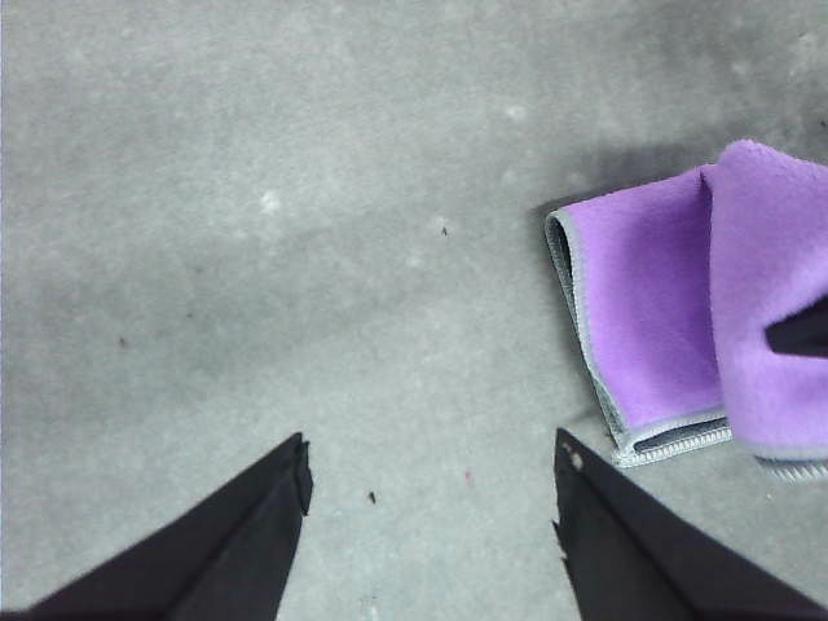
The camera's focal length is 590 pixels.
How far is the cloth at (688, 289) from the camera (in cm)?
28.4
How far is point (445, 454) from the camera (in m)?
0.269
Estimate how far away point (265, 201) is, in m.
0.269
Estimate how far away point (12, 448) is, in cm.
24.0
